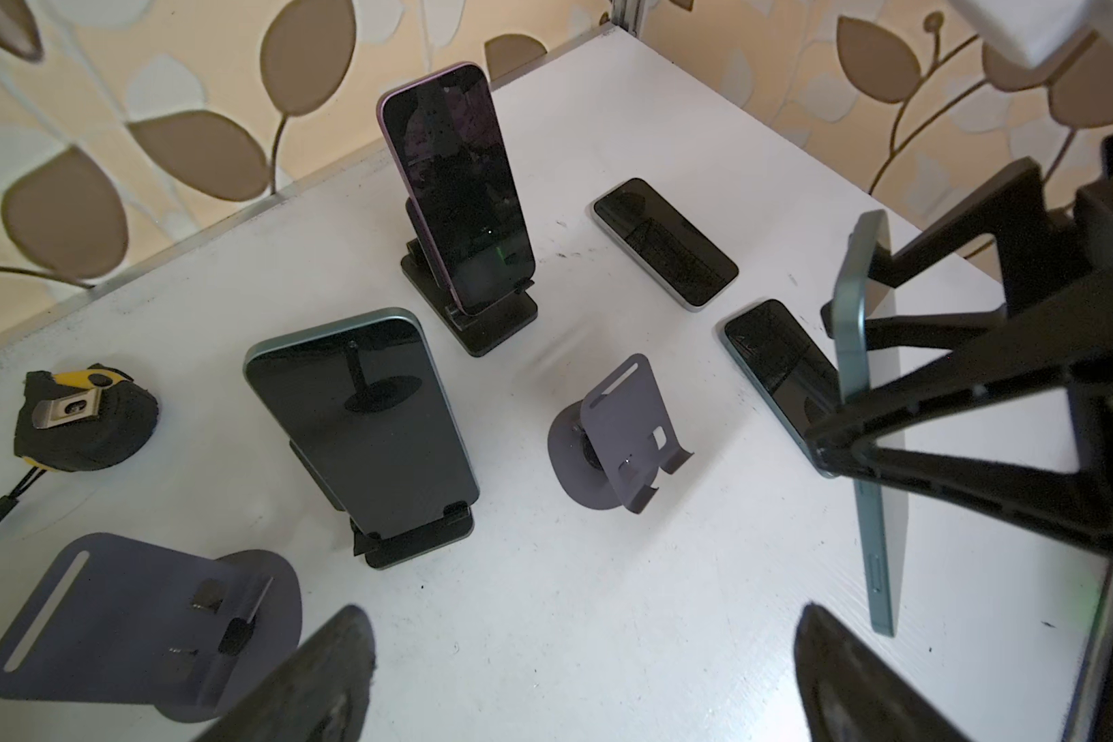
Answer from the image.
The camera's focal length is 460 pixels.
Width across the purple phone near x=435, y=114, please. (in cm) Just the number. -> 6.9
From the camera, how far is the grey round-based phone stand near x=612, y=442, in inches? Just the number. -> 11.0
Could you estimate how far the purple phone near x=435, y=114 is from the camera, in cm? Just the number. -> 26.8
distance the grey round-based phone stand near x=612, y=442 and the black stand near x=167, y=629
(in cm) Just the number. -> 23.7
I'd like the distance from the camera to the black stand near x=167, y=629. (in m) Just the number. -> 0.217
